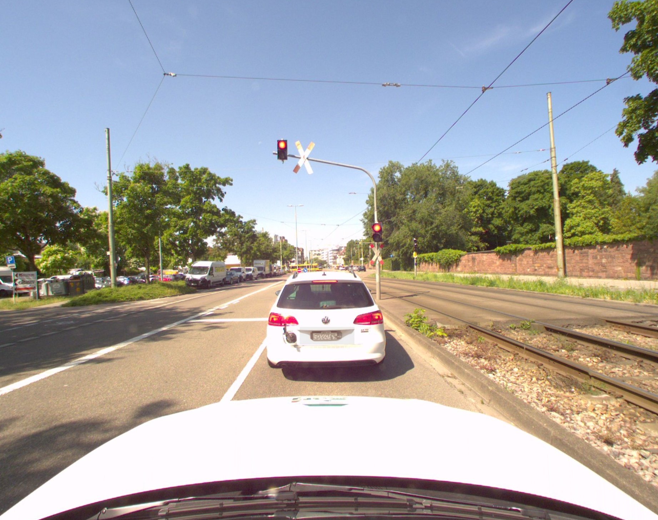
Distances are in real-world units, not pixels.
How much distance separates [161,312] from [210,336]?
6337 mm

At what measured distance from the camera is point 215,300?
56.9 ft

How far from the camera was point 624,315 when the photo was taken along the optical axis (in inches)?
326

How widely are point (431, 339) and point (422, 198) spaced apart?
4996 cm

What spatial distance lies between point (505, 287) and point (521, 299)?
4503 millimetres

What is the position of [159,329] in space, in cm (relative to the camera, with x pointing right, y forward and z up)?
(-433, 861, -176)

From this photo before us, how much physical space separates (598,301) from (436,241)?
4164cm

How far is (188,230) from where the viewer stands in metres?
35.0

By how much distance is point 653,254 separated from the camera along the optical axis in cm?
1576

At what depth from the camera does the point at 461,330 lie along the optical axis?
751cm

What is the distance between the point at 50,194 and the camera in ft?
69.2

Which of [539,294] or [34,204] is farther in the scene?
[34,204]

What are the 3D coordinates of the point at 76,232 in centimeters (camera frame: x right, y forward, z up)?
(-1992, 2645, 215)

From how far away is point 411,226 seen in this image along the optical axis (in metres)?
51.4

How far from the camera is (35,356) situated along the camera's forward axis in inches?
245

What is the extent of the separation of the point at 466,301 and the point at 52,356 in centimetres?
1138

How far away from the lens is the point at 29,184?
67.0 feet

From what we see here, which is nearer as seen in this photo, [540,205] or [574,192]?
[540,205]

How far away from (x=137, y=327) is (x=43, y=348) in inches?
93.4

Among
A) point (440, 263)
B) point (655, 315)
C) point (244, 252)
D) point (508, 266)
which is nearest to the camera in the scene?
point (655, 315)

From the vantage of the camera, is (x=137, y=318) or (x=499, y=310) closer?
(x=499, y=310)

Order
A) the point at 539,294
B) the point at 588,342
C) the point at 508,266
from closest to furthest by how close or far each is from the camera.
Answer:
the point at 588,342 < the point at 539,294 < the point at 508,266

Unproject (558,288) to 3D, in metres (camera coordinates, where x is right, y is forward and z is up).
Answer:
(8.59, 13.43, -1.07)
